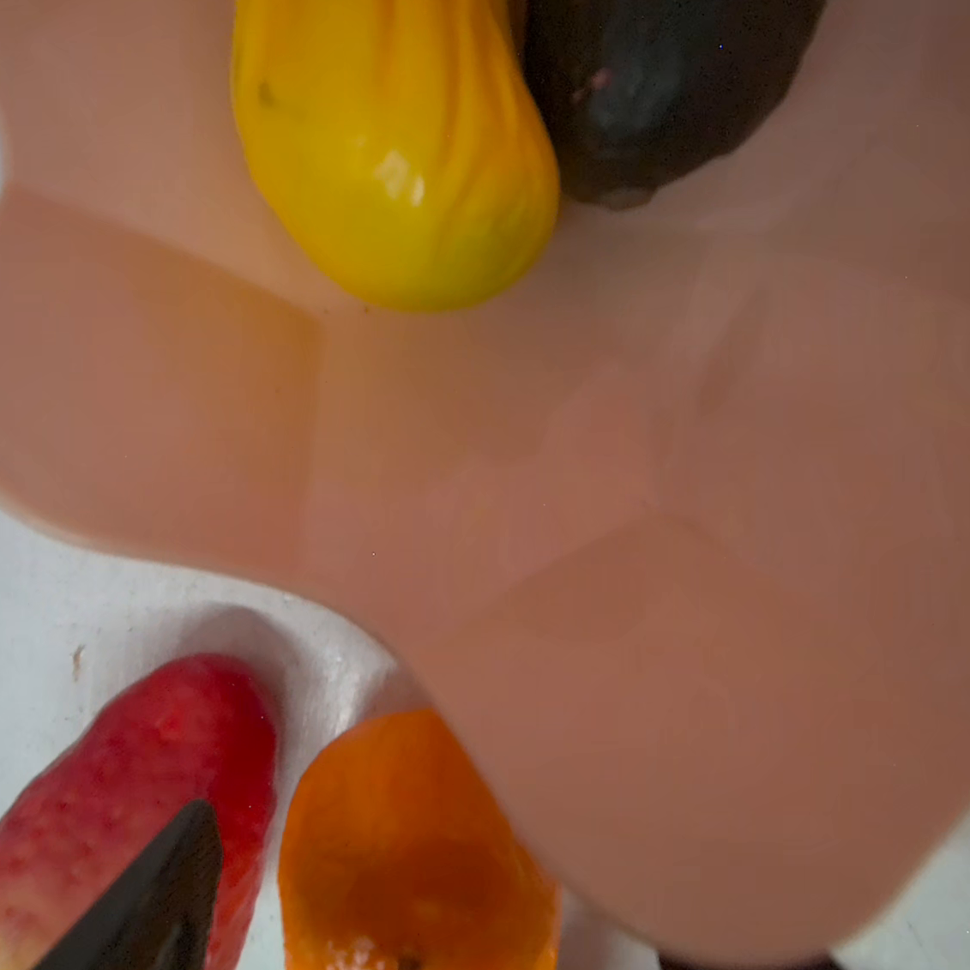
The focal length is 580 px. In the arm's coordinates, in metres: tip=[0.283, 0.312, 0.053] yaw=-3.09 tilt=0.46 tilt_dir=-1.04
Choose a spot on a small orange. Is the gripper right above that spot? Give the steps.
Small orange: at (412, 843)
Going straight down, the gripper lands at: (424, 810)
Gap right in the picture ≈ -0.001 m
Gap up in the picture ≈ -0.005 m
Picture right, in the arm's axes = (cos(yaw), sin(yaw)) = (cos(-3.09), sin(-3.09)) = (-0.999, -0.052)
Picture up, in the arm's axes = (-sin(yaw), cos(yaw)) = (0.052, -0.999)
Move = gap right × picture right + gap up × picture up = -0.001 × (-0.999, -0.052) + (-0.005) × (0.052, -0.999) = (0.001, 0.005) m
Target = tip + move = (0.283, 0.312) + (0.001, 0.005) = (0.284, 0.317) m
Length of the move = √(0.001² + 0.005²) = 0.005 m
Lined up (within 0.02 m)? 0.005 < 0.02, so yes
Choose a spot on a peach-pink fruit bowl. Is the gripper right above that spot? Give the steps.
Peach-pink fruit bowl: at (700, 521)
Going straight down, the gripper lands at: (424, 810)
Gap right in the picture ≈ 0.044 m
Gap up in the picture ≈ 0.047 m
Picture right, in the arm's axes = (cos(yaw), sin(yaw)) = (cos(-3.09), sin(-3.09)) = (-0.999, -0.052)
Picture up, in the arm's axes = (-sin(yaw), cos(yaw)) = (0.052, -0.999)
Move = gap right × picture right + gap up × picture up = 0.044 × (-0.999, -0.052) + 0.047 × (0.052, -0.999) = (-0.042, -0.049) m
Target = tip + move = (0.283, 0.312) + (-0.042, -0.049) = (0.241, 0.263) m
Length of the move = √((-0.042)² + (-0.049)²) = 0.065 m
Lined up (within 0.02 m)? 0.065 ≥ 0.02, so no
